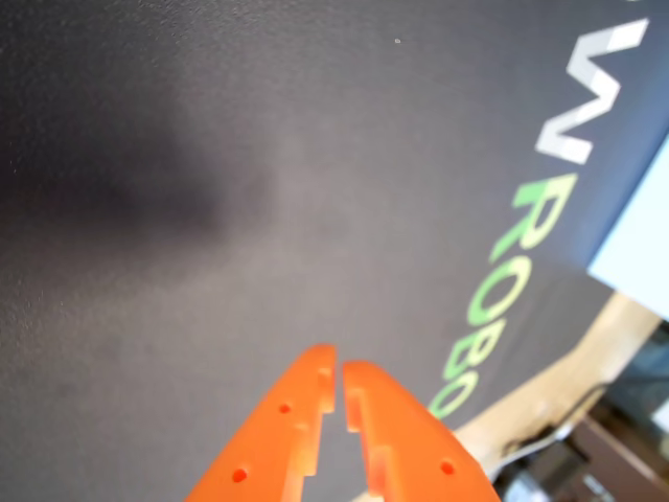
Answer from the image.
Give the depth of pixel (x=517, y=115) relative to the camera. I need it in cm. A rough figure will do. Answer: 17 centimetres
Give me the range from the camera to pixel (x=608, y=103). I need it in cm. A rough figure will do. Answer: 21 centimetres
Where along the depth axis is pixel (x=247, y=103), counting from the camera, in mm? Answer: 100 millimetres
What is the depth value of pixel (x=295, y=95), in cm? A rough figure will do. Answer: 11 centimetres
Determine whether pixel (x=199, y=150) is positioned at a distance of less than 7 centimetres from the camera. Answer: no
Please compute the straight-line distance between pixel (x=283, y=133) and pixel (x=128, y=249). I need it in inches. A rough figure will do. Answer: 3 inches
